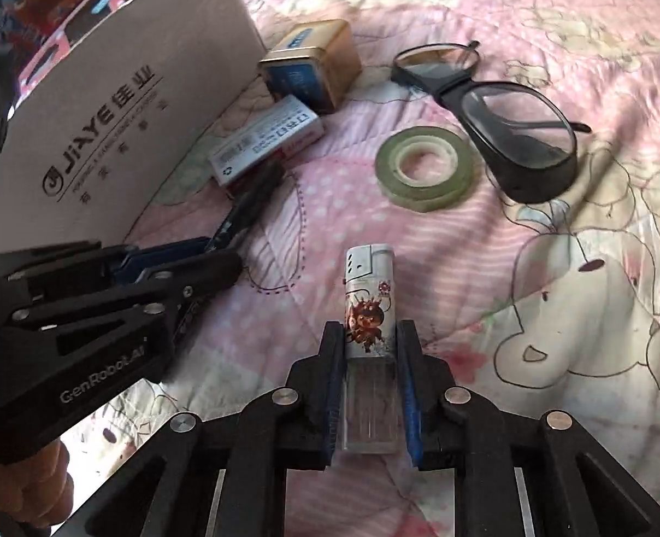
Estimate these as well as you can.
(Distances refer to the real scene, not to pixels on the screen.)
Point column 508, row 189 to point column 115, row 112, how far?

They're about 9.3 in apart.

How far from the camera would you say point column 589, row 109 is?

Around 5.6 in.

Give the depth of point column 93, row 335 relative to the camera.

Its depth is about 3.3 in.

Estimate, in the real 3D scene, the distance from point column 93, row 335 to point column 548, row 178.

About 7.3 in, straight-line.

